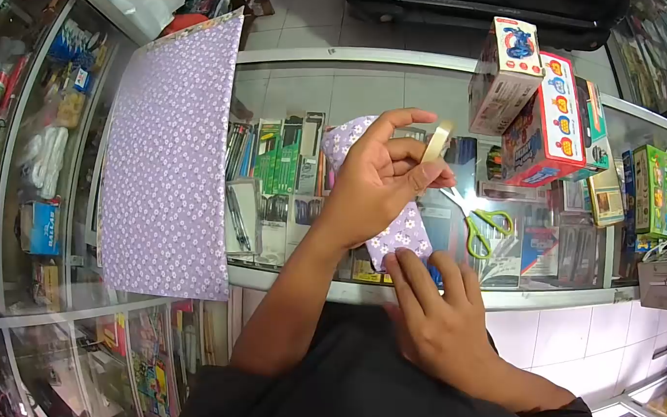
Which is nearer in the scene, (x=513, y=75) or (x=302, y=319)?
(x=513, y=75)

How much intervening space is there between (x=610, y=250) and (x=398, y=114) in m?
0.412

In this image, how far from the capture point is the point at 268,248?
59.5 cm

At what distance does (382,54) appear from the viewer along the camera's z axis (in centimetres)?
41.6

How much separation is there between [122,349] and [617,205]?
1.231 meters

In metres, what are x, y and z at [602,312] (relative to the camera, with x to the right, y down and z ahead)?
(1.501, 0.621, 1.111)

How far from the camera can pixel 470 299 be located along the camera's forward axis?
0.250m

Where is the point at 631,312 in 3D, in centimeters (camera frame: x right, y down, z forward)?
(179.8, 68.0, 105.8)

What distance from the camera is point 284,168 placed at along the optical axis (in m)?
0.632

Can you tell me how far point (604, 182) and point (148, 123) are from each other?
31.43 inches

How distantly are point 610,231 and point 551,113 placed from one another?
0.872 feet

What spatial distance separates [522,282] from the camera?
509 millimetres

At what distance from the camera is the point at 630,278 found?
43.8cm

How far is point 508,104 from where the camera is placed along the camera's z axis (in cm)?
27.7

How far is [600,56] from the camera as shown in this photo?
1.249 metres

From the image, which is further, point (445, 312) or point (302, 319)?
point (302, 319)

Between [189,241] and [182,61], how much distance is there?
13.40 inches

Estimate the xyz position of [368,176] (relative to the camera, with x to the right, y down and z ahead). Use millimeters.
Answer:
(31, -28, 261)

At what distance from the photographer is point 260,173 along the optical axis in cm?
63.4

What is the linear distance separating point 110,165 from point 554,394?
829 millimetres
